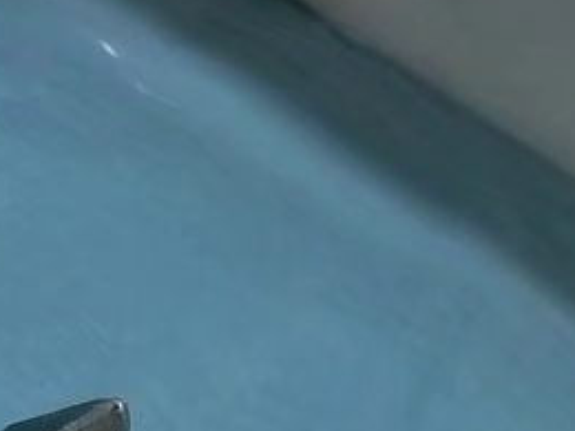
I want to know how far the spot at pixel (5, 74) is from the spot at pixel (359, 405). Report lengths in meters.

0.174 m

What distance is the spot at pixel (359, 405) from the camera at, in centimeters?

25.8 cm

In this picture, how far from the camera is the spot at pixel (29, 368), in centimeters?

20.3 cm

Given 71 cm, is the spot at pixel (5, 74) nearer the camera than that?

Yep

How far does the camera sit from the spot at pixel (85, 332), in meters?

0.224 m

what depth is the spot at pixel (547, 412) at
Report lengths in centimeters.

31.6 cm

